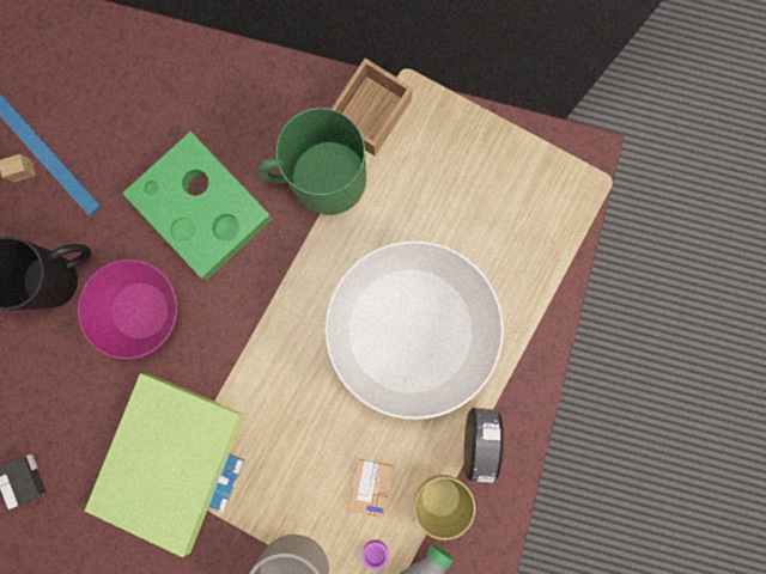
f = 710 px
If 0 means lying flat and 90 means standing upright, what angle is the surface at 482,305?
80°
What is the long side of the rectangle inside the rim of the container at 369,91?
77 millimeters
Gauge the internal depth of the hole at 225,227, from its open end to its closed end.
21 millimeters
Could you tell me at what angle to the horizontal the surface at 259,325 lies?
5°
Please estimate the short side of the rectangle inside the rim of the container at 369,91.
60 millimeters
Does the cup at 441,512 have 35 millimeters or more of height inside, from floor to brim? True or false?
true
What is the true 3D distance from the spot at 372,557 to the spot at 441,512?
100 millimeters
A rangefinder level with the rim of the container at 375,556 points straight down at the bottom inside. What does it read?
14 millimeters
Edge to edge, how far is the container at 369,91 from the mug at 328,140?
7 millimeters
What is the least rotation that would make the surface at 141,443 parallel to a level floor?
9°
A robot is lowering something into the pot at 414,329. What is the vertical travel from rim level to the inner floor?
115 millimeters
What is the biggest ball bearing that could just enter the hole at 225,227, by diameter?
34 millimeters
